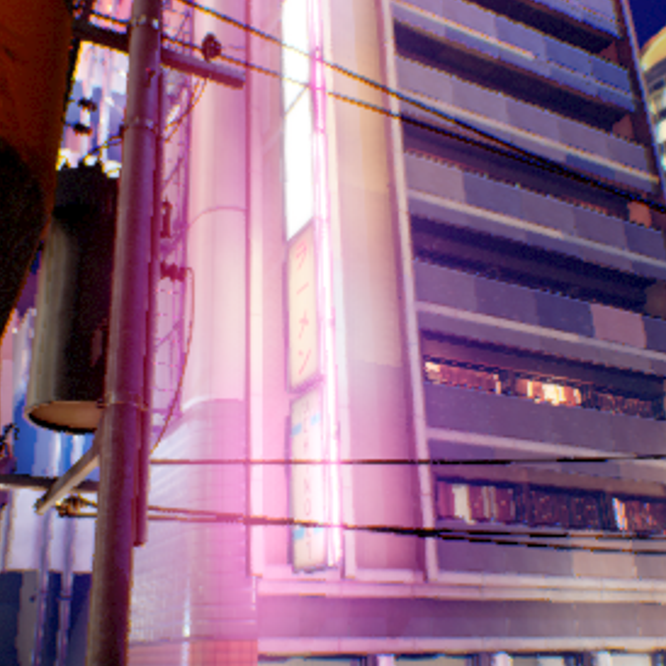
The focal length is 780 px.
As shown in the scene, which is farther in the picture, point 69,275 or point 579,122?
point 579,122

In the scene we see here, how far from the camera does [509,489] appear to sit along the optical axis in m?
20.3

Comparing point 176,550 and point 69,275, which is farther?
point 176,550

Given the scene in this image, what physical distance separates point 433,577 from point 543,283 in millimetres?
10898

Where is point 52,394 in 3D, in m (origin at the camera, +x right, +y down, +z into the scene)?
(-1.73, 0.38, 4.65)

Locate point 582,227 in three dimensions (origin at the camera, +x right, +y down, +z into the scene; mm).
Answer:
(7106, -3009, 23045)

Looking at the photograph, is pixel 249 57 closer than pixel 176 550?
No

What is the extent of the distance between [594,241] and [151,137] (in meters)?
20.2

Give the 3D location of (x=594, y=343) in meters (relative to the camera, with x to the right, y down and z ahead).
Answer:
(6.98, 0.33, 21.46)

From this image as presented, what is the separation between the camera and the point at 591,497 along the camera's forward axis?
856 inches

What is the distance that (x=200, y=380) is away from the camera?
52.1ft

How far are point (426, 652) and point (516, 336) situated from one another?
8.11m

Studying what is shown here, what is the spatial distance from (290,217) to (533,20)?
15.3 meters

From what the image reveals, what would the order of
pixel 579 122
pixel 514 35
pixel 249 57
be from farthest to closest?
pixel 579 122, pixel 514 35, pixel 249 57

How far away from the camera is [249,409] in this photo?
1544cm

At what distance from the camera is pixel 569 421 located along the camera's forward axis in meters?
19.9

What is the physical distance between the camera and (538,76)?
81.4 feet

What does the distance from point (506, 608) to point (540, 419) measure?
4.73 meters

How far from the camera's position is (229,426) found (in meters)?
15.4

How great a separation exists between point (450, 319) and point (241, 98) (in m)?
7.29

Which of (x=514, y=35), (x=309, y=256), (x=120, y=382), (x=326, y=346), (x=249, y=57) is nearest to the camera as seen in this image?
(x=120, y=382)

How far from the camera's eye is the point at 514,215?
21.7 metres

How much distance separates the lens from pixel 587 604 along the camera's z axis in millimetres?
18310
